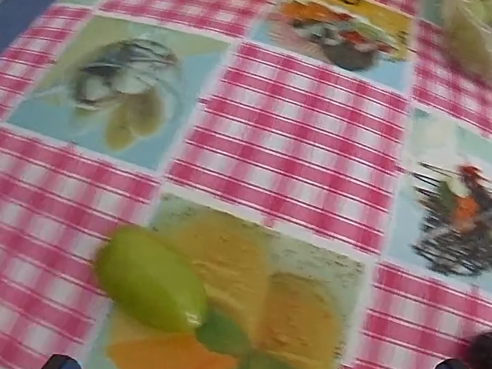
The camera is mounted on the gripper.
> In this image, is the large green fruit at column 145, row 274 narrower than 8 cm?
yep
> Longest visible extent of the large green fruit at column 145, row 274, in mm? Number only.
52
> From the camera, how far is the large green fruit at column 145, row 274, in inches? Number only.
6.6
